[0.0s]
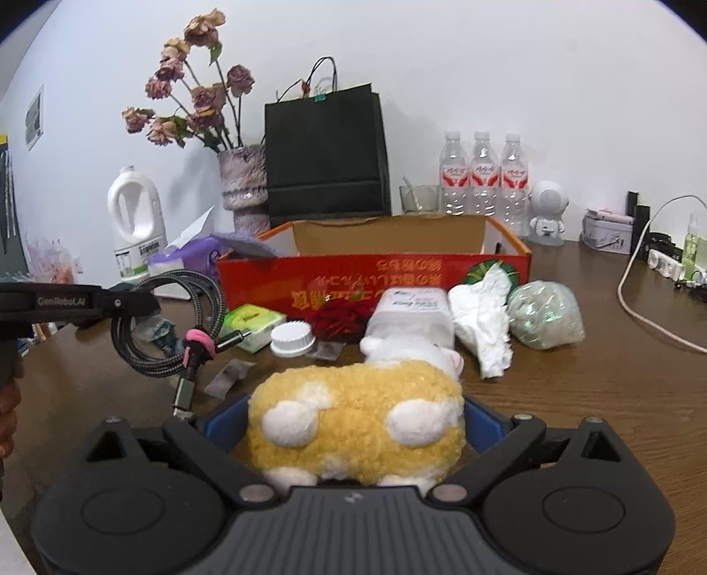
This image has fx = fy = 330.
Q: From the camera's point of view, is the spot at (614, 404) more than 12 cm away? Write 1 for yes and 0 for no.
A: 1
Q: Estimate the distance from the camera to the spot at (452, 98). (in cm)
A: Roughly 57 cm
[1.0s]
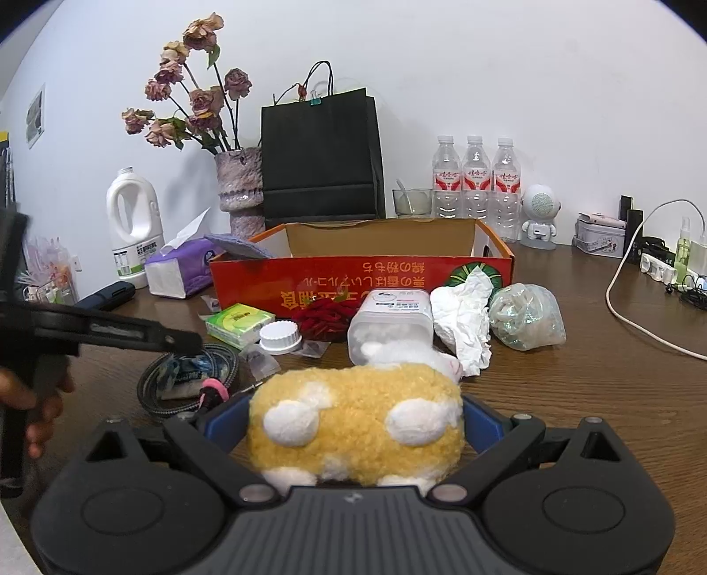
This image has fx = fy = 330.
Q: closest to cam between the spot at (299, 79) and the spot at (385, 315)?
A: The spot at (385, 315)
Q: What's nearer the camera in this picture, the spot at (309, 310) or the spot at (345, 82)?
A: The spot at (309, 310)
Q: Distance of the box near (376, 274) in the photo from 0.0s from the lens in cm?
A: Roughly 31 cm
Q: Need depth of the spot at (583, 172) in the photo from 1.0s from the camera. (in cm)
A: Roughly 55 cm
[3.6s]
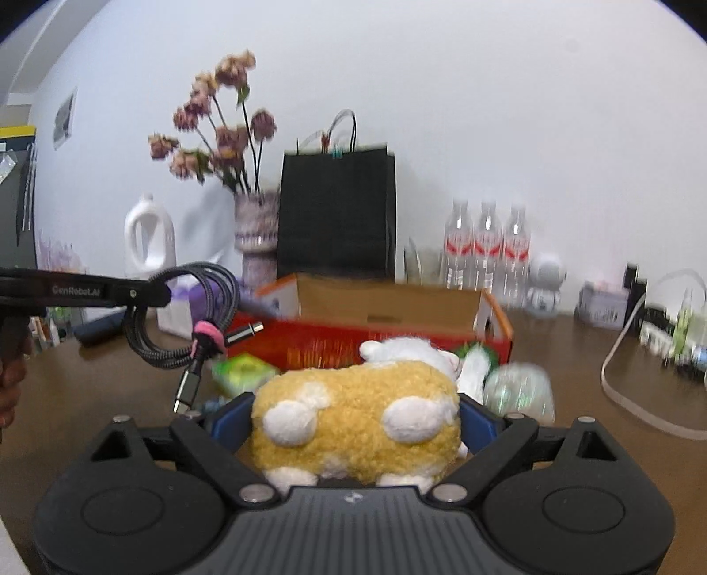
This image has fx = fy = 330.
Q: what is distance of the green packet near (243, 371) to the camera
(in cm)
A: Roughly 34 cm
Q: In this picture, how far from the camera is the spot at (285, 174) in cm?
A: Roughly 68 cm
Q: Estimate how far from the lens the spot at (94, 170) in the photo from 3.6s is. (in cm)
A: Roughly 109 cm
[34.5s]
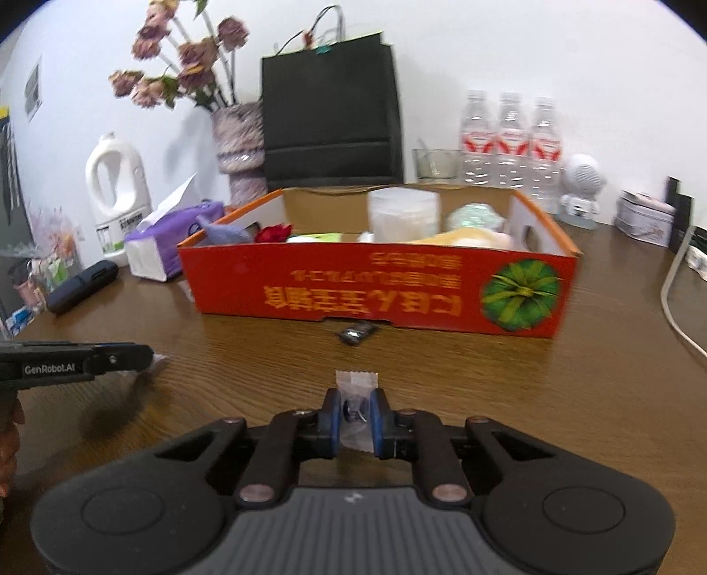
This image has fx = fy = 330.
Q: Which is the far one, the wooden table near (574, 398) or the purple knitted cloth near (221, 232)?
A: The purple knitted cloth
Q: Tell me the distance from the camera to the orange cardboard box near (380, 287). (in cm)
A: Roughly 23 cm
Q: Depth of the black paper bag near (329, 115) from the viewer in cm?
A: Roughly 50 cm
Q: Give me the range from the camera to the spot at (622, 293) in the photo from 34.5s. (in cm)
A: Roughly 28 cm
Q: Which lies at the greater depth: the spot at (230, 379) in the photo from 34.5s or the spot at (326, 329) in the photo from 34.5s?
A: The spot at (326, 329) in the photo from 34.5s
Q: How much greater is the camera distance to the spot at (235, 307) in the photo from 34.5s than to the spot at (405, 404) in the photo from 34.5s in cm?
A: Roughly 9 cm
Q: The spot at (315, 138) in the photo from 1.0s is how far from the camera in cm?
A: Roughly 60 cm
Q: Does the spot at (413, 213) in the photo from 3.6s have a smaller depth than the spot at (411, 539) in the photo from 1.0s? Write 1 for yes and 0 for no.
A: 0
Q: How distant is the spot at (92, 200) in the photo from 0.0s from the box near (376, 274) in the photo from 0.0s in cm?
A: Roughly 144 cm
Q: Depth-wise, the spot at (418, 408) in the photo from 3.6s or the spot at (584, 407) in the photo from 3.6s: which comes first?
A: The spot at (418, 408) in the photo from 3.6s
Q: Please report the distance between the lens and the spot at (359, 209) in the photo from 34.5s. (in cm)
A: Roughly 43 cm
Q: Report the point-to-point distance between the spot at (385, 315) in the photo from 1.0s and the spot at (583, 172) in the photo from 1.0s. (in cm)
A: Roughly 65 cm
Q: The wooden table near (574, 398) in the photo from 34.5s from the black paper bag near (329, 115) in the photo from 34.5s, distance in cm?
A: Roughly 55 cm
